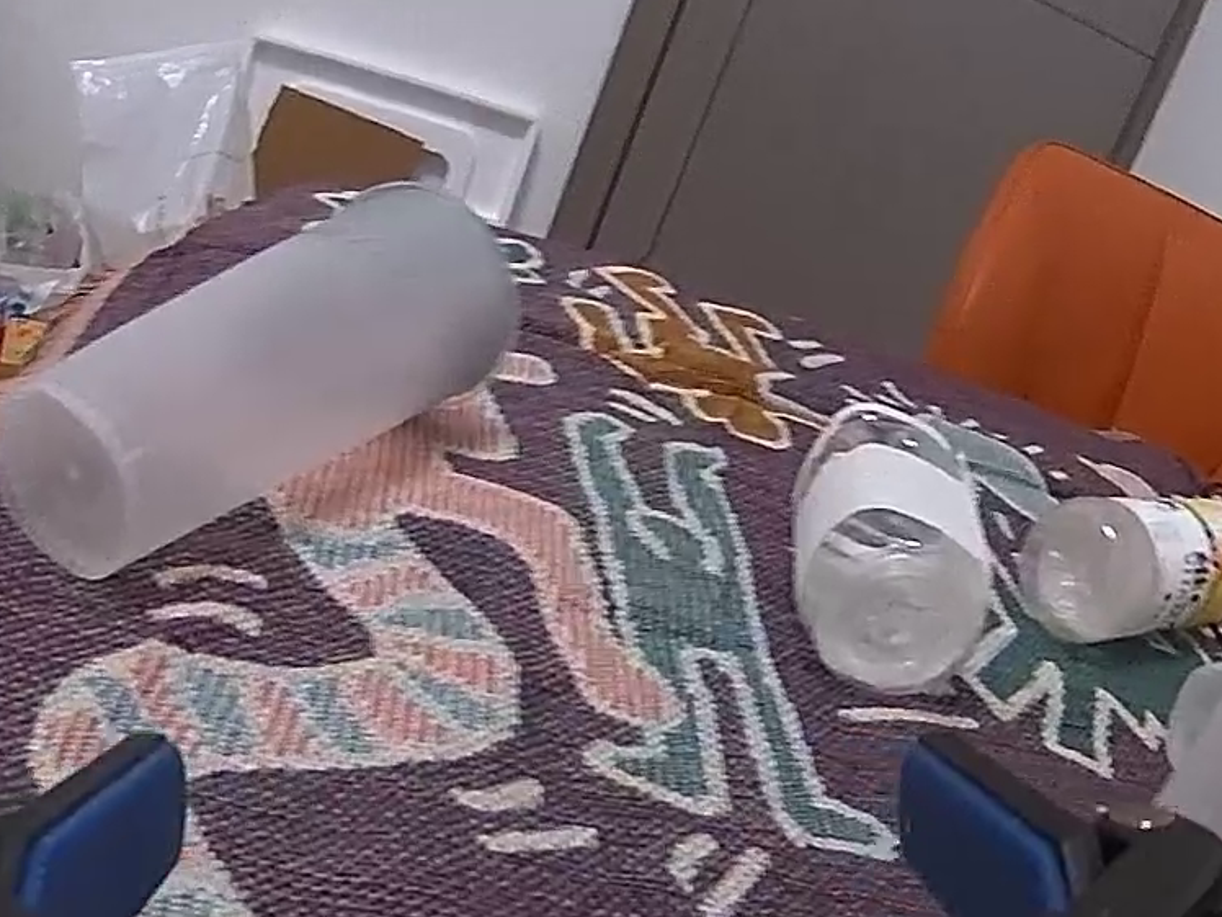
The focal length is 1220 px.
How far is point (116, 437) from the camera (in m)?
0.299
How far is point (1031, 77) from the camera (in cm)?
180.5
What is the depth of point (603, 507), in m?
0.451
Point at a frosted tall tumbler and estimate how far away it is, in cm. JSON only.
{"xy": [374, 316], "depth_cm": 39.0}
